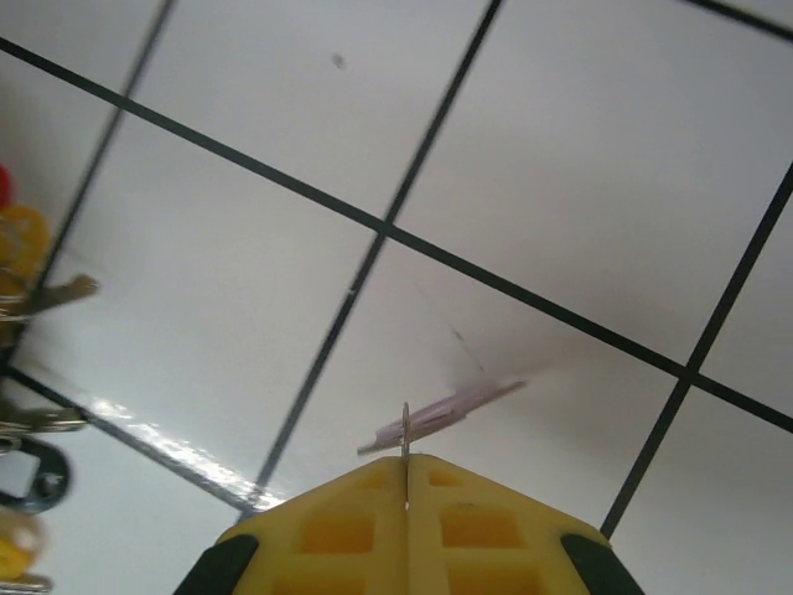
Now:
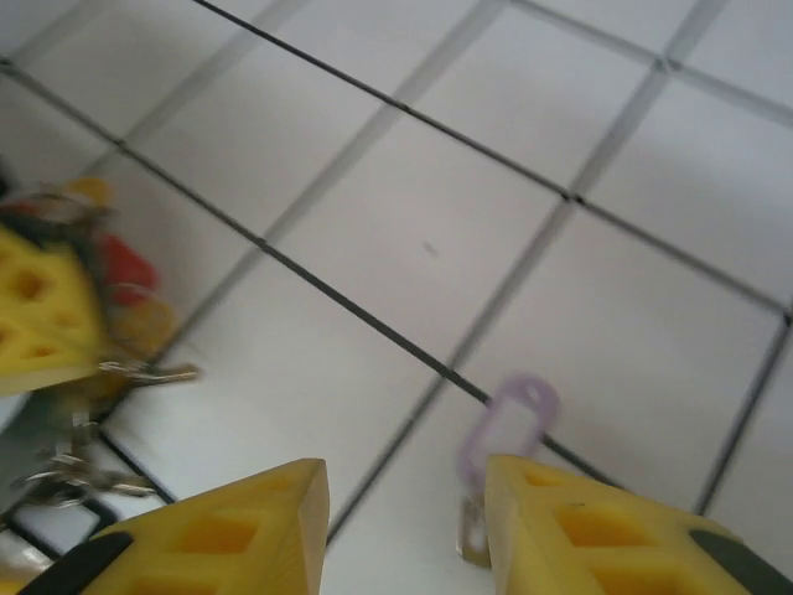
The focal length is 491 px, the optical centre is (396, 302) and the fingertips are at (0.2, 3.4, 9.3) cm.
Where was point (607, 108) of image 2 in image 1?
out of view
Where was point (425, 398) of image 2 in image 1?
[365, 265]
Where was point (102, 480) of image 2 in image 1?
[27, 420]
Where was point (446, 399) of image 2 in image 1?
[386, 261]
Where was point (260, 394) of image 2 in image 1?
[170, 297]
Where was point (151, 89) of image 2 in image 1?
out of view
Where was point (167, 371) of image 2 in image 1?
[58, 289]
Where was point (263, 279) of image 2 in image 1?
[137, 150]
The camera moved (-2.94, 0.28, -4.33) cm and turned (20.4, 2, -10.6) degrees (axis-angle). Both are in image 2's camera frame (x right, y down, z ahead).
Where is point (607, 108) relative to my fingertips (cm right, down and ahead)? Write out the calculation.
In image 1: out of view, so can't triangulate
Depth ≈ 24.0 cm
Right of the camera ≈ 10.5 cm
Down from the camera ≈ -9.6 cm
Offset = (right, down, depth) - fingertips = (10.5, -9.6, 24.0) - (0.2, 3.4, 9.3) = (10.3, -13.0, 14.7) cm
Between the fingers? no
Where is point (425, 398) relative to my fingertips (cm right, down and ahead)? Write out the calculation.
In image 1: (365, 265)
Lens distortion: small
With the camera's turn undone = (365, 265) rotated by (-20.4, -2, 10.6) degrees = (337, 436)
Shift in x = 337 - 425 = -88 px
Pixels from centre = 337 - 396 = -59 px
Depth = (focal length * move right - pixels from centre * move ahead) / shift = (491 * (-2.94) - (-59) * (-4.33)) / (-88) = (-1443.54 - 255.47) / (-88) = -1699.01 / (-88) = 19.3 cm
Right of the camera = (x - centre x) * depth / focal length = (425 - 396) * 19.3 / 491 = 1.1 cm
Down from the camera = (y - centre y) * depth / focal length = (398 - 302) * 19.3 / 491 = 3.8 cm
Offset = (right, down, depth) - fingertips = (1.1, 3.8, 19.3) - (0.2, 3.4, 9.3) = (0.9, 0.4, 10.0) cm
Between the fingers? no
